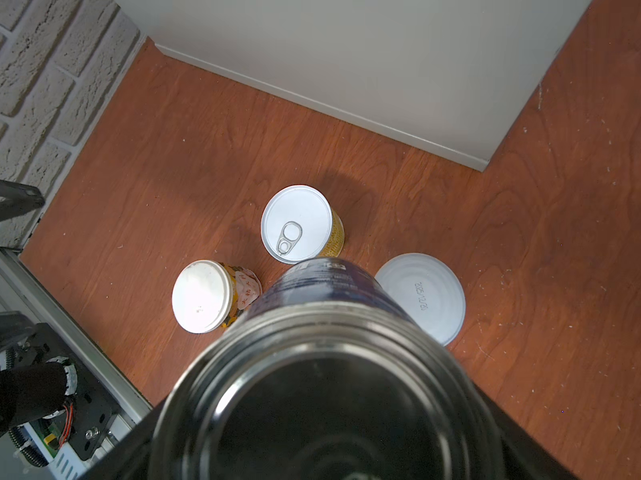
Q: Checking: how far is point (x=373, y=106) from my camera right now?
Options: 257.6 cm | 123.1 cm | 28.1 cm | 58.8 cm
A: 28.1 cm
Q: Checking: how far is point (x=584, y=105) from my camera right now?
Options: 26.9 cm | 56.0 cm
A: 26.9 cm
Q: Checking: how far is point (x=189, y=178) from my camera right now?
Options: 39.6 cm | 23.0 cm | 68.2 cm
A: 39.6 cm
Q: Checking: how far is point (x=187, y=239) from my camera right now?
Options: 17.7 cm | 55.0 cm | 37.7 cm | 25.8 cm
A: 37.7 cm
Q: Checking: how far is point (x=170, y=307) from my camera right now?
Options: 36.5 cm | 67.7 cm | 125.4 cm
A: 36.5 cm
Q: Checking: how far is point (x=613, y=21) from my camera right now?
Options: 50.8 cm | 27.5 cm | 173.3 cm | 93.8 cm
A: 27.5 cm
